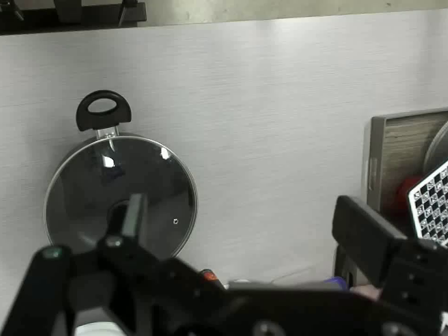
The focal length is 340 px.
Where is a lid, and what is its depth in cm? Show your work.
Location: (123, 166)
Endpoints: (49, 187), (195, 196)
Size in the image = √((195 − 49)² + (196 − 187)²) = 146 px
Real size ≈ 23.2 cm
Depth = focal length × real size / size in the image = 340 × 23.2 / 146 = 54.0 cm
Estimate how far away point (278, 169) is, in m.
0.733
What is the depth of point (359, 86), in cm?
73.5
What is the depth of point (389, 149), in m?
0.770
